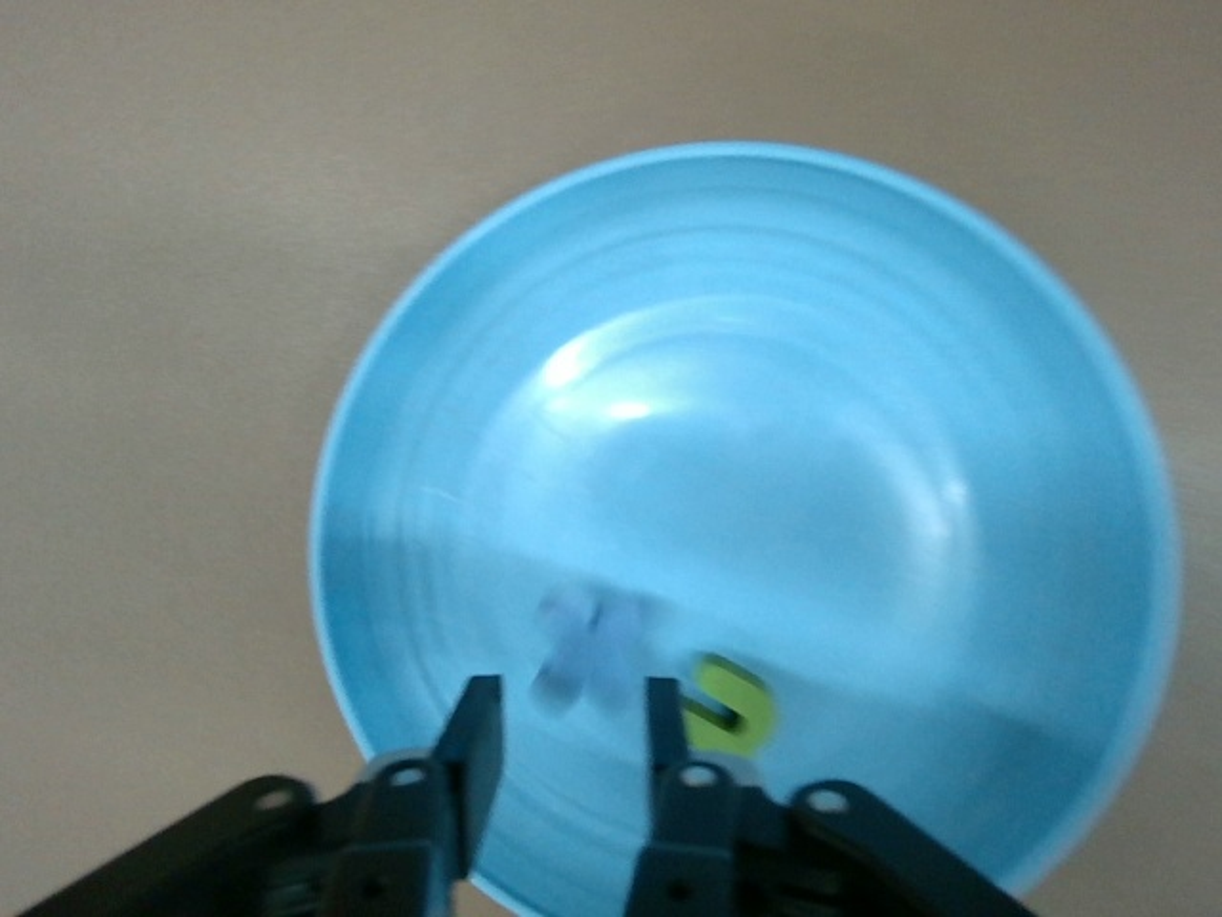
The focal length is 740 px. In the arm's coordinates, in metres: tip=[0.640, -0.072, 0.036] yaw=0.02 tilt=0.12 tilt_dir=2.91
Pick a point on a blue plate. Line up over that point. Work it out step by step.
Blue plate: pixel (764, 344)
Going straight down, the gripper lands at: (596, 685)
Error right in the picture ≈ 0.046 m
Error up in the picture ≈ 0.090 m
Picture right, in the arm's axes = (cos(yaw), sin(yaw)) = (cos(0.02), sin(0.02)) = (1.000, 0.020)
Picture up, in the arm's axes = (-sin(yaw), cos(yaw)) = (-0.020, 1.000)
Move = error right × picture right + error up × picture up = 0.046 × (1.000, 0.020) + 0.090 × (-0.020, 1.000) = (0.044, 0.091) m
Goal = tip + move = (0.640, -0.072) + (0.044, 0.091) = (0.684, 0.019) m
Distance to move = √(0.044² + 0.091²) = 0.101 m
Already lined up (within 0.02 m)? 0.101 ≥ 0.02, so no
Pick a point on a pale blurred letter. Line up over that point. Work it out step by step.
Pale blurred letter: pixel (589, 646)
Going straight down, the gripper lands at: (596, 685)
Error right in the picture ≈ -0.002 m
Error up in the picture ≈ 0.010 m
Picture right, in the arm's axes = (cos(yaw), sin(yaw)) = (cos(0.02), sin(0.02)) = (1.000, 0.020)
Picture up, in the arm's axes = (-sin(yaw), cos(yaw)) = (-0.020, 1.000)
Move = error right × picture right + error up × picture up = -0.002 × (1.000, 0.020) + 0.010 × (-0.020, 1.000) = (-0.002, 0.010) m
Goal = tip + move = (0.640, -0.072) + (-0.002, 0.010) = (0.638, -0.062) m
Distance to move = √((-0.002)² + 0.010²) = 0.010 m
Already lined up (within 0.02 m)? 0.010 < 0.02, so yes
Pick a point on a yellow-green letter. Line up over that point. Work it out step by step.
Yellow-green letter: pixel (726, 702)
Going straight down, the gripper lands at: (596, 685)
Error right in the picture ≈ 0.035 m
Error up in the picture ≈ -0.003 m
Picture right, in the arm's axes = (cos(yaw), sin(yaw)) = (cos(0.02), sin(0.02)) = (1.000, 0.020)
Picture up, in the arm's axes = (-sin(yaw), cos(yaw)) = (-0.020, 1.000)
Move = error right × picture right + error up × picture up = 0.035 × (1.000, 0.020) + (-0.003) × (-0.020, 1.000) = (0.035, -0.002) m
Goal = tip + move = (0.640, -0.072) + (0.035, -0.002) = (0.675, -0.074) m
Distance to move = √(0.035² + (-0.002)²) = 0.035 m
Already lined up (within 0.02 m)? 0.035 ≥ 0.02, so no
